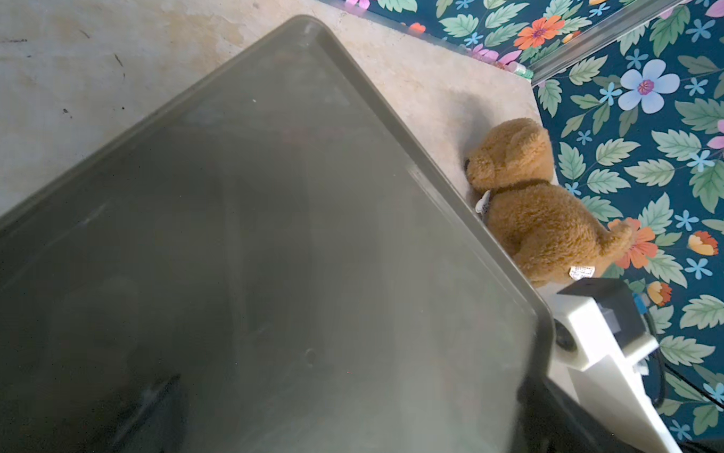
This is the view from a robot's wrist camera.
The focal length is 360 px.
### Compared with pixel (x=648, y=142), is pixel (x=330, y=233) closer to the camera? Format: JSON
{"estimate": true}

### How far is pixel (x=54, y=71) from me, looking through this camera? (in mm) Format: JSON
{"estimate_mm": 273}

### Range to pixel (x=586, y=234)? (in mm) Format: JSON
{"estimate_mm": 431}

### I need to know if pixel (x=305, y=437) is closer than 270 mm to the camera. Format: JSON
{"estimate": true}

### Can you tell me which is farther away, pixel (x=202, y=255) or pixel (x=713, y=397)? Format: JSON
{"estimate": "pixel (x=713, y=397)"}

